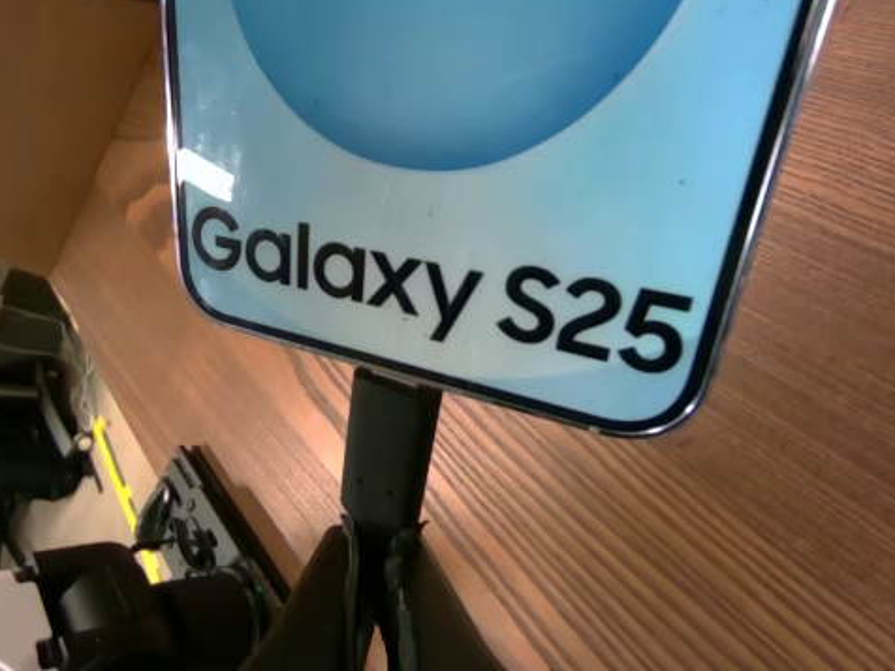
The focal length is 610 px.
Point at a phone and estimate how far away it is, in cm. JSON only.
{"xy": [476, 164], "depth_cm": 6.5}
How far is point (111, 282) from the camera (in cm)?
65.9
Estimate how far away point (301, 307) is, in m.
0.081
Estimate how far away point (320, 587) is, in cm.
7.1
